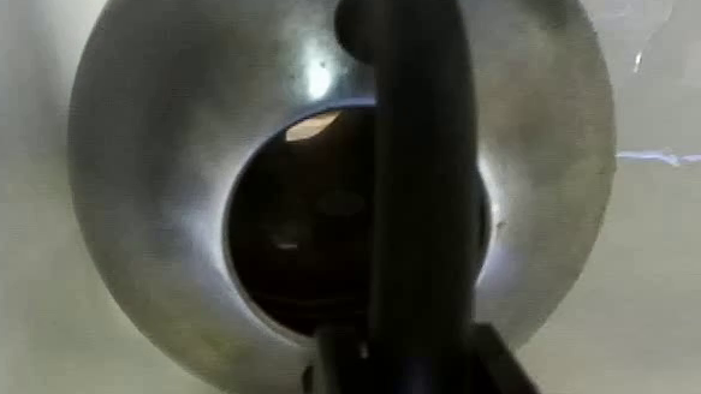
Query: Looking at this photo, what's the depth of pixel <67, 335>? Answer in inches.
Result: 13.4 inches
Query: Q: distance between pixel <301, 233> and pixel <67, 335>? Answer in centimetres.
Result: 13.3 centimetres
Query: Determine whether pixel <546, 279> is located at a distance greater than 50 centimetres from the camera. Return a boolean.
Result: False
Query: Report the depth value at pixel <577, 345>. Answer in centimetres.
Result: 41.7 centimetres
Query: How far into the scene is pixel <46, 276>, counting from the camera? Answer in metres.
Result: 0.331 metres
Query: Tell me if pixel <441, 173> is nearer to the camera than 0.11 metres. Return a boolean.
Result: False
